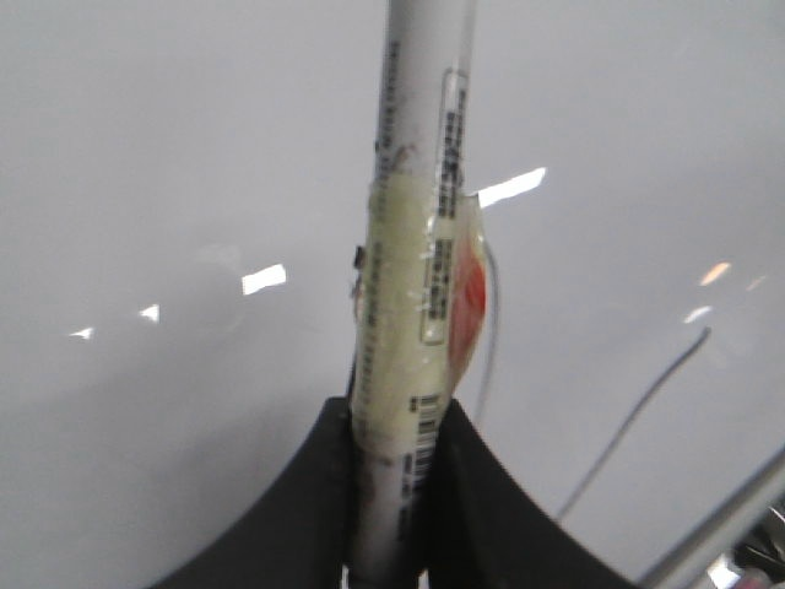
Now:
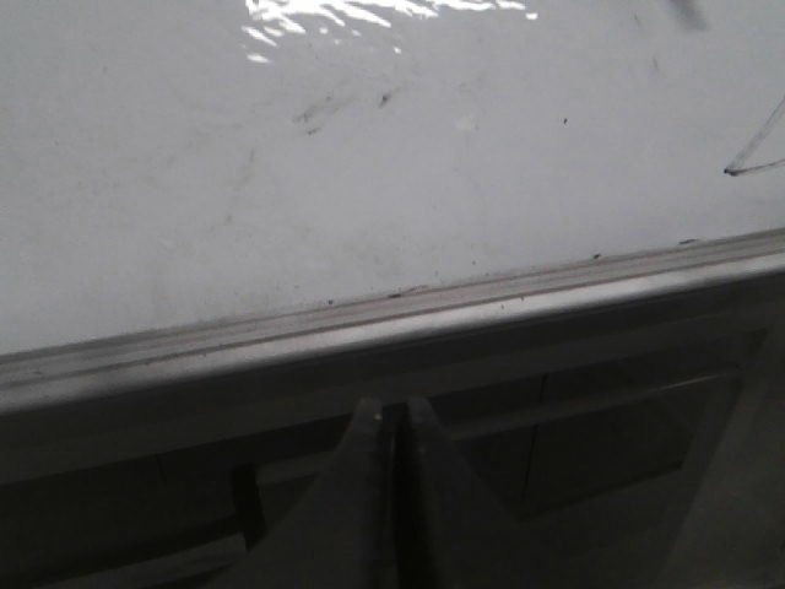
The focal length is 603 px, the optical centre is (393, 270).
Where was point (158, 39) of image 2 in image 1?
out of view
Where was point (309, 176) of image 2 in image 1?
out of view
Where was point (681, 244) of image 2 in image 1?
out of view
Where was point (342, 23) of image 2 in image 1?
out of view
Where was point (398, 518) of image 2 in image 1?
on the gripper
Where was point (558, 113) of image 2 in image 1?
out of view
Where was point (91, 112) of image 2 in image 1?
out of view
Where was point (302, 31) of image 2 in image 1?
out of view
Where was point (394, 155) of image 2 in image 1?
out of view
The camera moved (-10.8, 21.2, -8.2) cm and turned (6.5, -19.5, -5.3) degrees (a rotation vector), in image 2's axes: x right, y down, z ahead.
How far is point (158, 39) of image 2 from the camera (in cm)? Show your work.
In image 1: out of view, so can't triangulate
Estimated depth: about 20.6 cm
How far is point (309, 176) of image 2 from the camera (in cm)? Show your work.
In image 1: out of view, so can't triangulate
Estimated depth: about 21.0 cm
